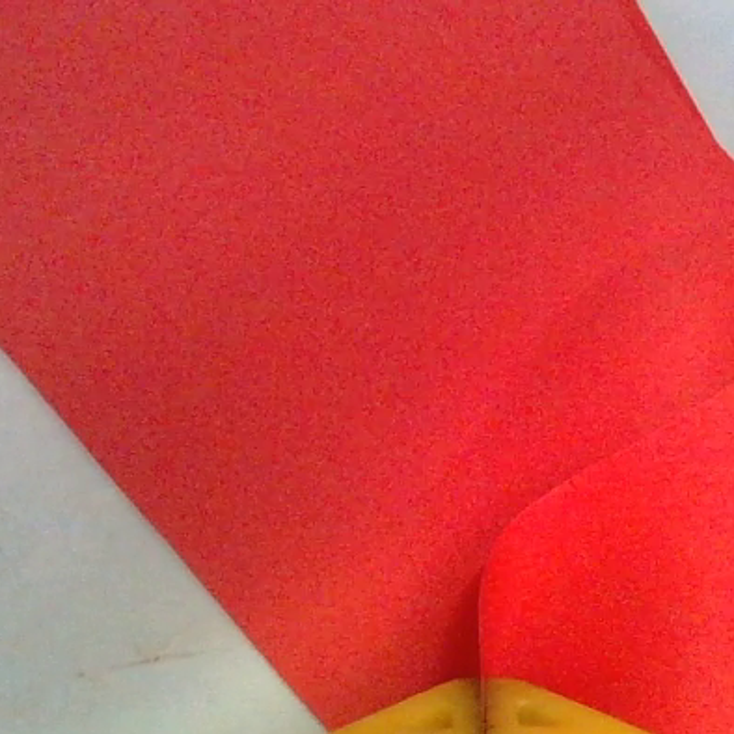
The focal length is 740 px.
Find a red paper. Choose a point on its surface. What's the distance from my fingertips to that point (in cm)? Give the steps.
Where the fingertips would meet: pixel (486, 718), depth ≈ 9.4 cm
Red paper: pixel (343, 271), depth ≈ 9.7 cm
Forward = object depth − fingertip depth = 9.7 − 9.4 = 0.3 cm
Right of the fingertips ≈ -1.9 cm
Down from the fingertips ≈ -5.8 cm
Straight-line distance = √(forward² + right² + down²) = √(0.3² + (-1.9)² + (-5.8)²) = 6.1 cm
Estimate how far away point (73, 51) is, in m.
0.09
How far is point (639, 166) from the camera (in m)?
0.11
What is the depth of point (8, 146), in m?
0.09
